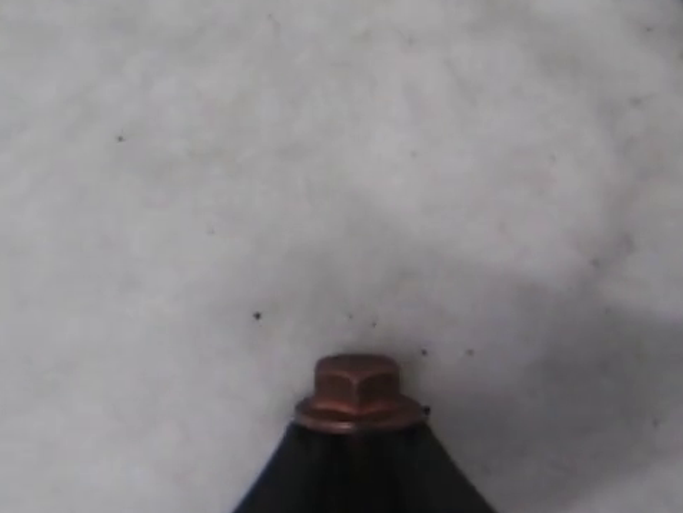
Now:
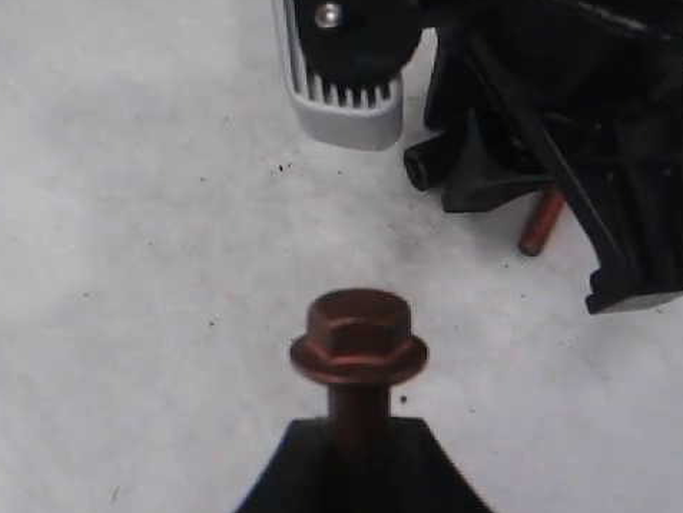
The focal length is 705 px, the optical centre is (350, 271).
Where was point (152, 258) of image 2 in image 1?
[134, 170]
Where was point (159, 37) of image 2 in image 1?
out of view
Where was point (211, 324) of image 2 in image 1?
[262, 313]
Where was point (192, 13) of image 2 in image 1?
out of view
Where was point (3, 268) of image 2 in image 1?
out of view
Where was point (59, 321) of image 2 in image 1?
out of view
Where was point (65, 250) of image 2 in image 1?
out of view
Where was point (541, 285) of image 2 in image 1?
out of view
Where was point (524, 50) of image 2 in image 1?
moved
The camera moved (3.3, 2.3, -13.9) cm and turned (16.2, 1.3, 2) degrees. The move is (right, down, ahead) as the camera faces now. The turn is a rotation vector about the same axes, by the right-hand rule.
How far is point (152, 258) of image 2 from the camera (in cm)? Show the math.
Same point in image 1: (134, 170)
Lens distortion: small
Without the rotation = (134, 170) rotated by (-16.2, -1.3, -2) degrees = (116, 379)
Shift in y = 379 − 258 = 121 px
Pixels from centre = 379 − 271 = 108 px
Depth = (focal length × move down − pixels from centre × move ahead) / shift = (705 × 2.3 − 108 × (-13.9)) / 121 = (1621.5 − (-1501.2)) / 121 = 3122.7 / 121 = 25.8 cm
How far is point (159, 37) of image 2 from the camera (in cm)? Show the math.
Same point in image 1: out of view, so can't triangulate
Estimated depth ≈ 28.2 cm
